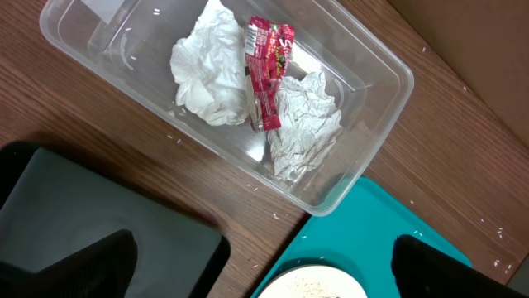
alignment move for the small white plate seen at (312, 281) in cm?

right: 6.9 cm; down: 27.2 cm

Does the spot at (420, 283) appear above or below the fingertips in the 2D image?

below

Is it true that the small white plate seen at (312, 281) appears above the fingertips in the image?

no

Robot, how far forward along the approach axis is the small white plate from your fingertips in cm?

19.6 cm

